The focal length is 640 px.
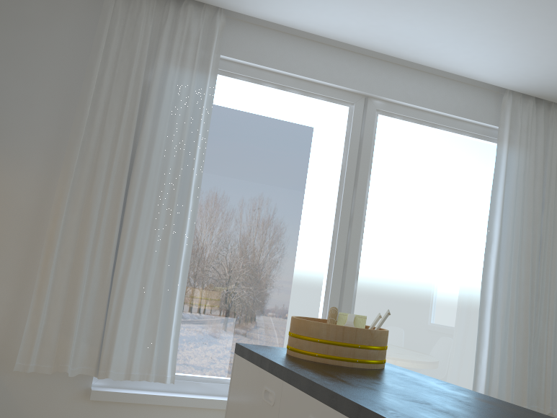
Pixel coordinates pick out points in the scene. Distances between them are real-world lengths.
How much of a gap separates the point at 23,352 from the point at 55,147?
1043mm

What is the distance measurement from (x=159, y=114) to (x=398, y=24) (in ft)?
4.61

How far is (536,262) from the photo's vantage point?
13.7 feet

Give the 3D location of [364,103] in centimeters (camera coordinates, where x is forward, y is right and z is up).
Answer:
(409, 56, 68)

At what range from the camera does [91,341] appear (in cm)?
329

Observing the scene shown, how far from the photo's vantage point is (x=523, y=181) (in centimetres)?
423

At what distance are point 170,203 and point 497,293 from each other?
7.24ft

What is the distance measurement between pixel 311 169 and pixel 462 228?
1.14m

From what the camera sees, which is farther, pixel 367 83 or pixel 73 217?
pixel 367 83

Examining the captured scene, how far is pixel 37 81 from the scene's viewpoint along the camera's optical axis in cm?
337

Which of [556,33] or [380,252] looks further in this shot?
[380,252]

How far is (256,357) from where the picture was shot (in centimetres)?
228

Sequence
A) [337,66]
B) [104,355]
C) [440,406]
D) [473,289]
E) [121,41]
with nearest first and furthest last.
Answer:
[440,406]
[104,355]
[121,41]
[337,66]
[473,289]

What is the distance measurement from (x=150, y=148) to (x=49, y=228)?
2.15 ft

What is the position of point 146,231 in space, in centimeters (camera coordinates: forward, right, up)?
(341, -70, -12)

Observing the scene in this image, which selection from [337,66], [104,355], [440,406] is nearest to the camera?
[440,406]

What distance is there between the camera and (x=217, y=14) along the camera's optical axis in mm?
3646

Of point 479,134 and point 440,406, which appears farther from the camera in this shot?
point 479,134

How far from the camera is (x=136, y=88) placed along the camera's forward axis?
3.46 m

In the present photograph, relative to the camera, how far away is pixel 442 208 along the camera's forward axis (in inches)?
166

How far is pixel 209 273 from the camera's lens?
3.69 m

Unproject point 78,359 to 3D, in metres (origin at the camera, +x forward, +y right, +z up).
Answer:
(3.25, -1.00, -0.75)

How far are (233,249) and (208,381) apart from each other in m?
0.75
